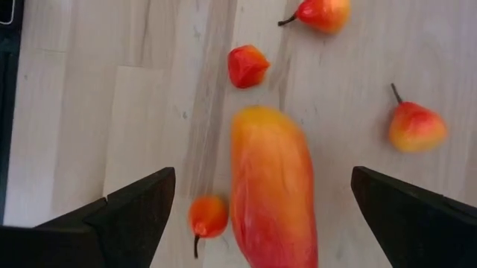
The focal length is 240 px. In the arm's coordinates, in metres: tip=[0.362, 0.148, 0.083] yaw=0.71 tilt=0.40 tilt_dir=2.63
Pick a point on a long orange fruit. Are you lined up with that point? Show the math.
Long orange fruit: at (273, 189)
Where the gripper would land: (266, 168)
Error right in the image ≈ 0.004 m
Error up in the image ≈ -0.012 m
Image right, in the arm's axes = (cos(yaw), sin(yaw)) = (cos(0.71), sin(0.71)) = (0.758, 0.652)
Image up, in the arm's axes = (-sin(yaw), cos(yaw)) = (-0.652, 0.758)
Move = error right × image right + error up × image up = 0.004 × (0.758, 0.652) + (-0.012) × (-0.652, 0.758) = (0.011, -0.006) m
Goal = tip + move = (0.362, 0.148) + (0.011, -0.006) = (0.373, 0.142) m
Length of the move = √(0.011² + (-0.006)²) = 0.013 m
Lined up (within 0.02 m)? 0.013 < 0.02, so yes
